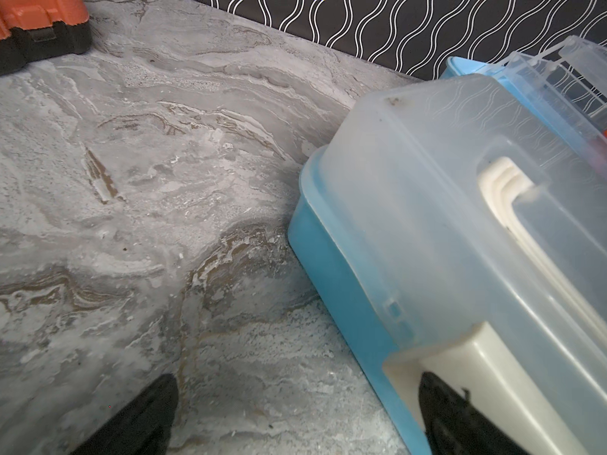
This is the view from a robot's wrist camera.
**The spot at pixel x=467, y=386 and the spot at pixel x=142, y=103: distance (cm)? Digits only.**
30.0

**Estimate the distance that separates the spot at pixel x=8, y=91 and the spot at pixel x=126, y=395. [cm] Digits only.**
23.8

**If you measured straight from the spot at pixel x=158, y=326 to the spot at pixel x=71, y=34 with a ruler, what would you get (cm)? Digits only.**
25.5

**Need depth of the spot at pixel x=142, y=103 from the camera. [cm] Digits only.**
23.2

**Of the spot at pixel x=71, y=34 and the spot at pixel x=467, y=386, which lies nearer to the camera?**
spot at pixel x=467, y=386

**which is nearer, the spot at pixel x=544, y=274 or the spot at pixel x=8, y=91**
spot at pixel x=544, y=274

